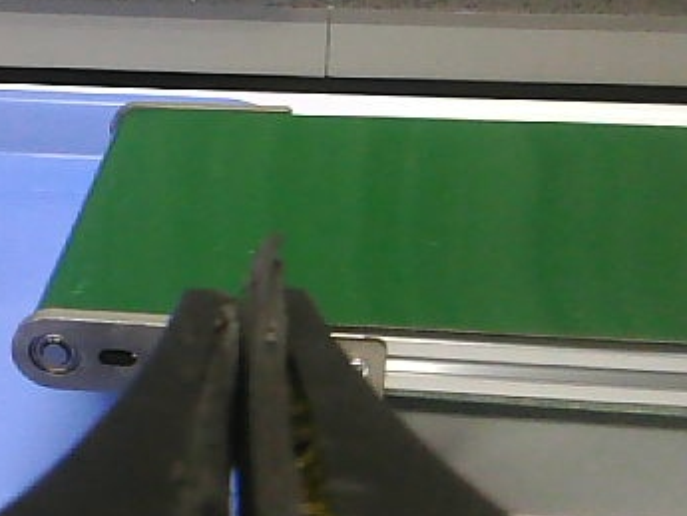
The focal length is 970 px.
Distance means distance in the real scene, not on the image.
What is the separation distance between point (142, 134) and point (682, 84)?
0.372 m

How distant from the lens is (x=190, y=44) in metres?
0.604

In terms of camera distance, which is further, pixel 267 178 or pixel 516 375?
pixel 267 178

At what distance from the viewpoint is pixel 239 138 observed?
409 mm

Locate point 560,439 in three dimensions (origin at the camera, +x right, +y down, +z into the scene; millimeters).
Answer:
(78, 64, 378)

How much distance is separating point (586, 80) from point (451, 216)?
0.976ft

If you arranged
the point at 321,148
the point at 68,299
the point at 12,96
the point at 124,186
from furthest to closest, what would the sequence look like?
the point at 12,96 > the point at 321,148 > the point at 124,186 > the point at 68,299

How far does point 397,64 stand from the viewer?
615 millimetres

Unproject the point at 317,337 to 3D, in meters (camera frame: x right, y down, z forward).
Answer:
(-0.003, 0.008, 0.107)

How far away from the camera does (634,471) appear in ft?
1.204

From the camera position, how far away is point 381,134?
1.373 ft

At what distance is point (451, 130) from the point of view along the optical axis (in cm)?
42.5

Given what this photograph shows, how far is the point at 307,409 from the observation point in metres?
0.091

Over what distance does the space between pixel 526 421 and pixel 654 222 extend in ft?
0.284

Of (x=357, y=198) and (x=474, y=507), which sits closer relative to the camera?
(x=474, y=507)

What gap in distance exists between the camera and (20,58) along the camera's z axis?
60.3cm

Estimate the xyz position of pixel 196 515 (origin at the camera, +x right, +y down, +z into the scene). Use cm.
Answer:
(-1.1, 1.9, 7.4)

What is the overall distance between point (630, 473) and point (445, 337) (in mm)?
102

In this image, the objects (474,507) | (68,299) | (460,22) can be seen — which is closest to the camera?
(474,507)

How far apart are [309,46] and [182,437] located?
21.42 inches

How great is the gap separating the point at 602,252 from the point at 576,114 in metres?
0.273

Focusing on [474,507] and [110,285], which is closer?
[474,507]

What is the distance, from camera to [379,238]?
35.2cm
